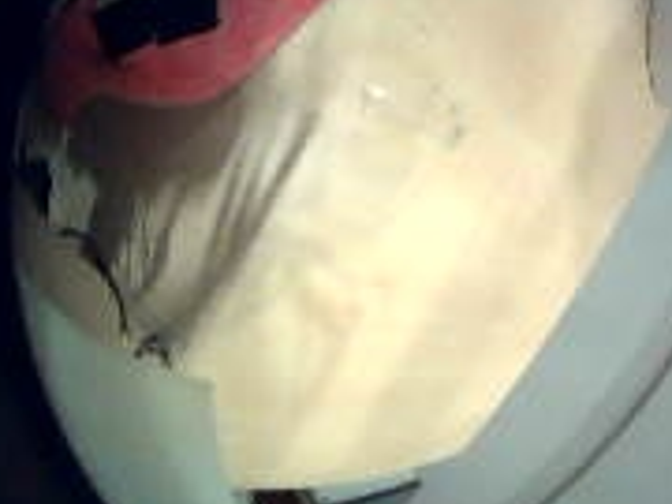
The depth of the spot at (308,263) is 0.151 metres.
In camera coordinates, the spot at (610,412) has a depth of 0.430 metres.
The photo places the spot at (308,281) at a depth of 0.157 metres.
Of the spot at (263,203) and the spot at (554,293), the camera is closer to the spot at (263,203).
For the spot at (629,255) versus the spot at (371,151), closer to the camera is the spot at (371,151).
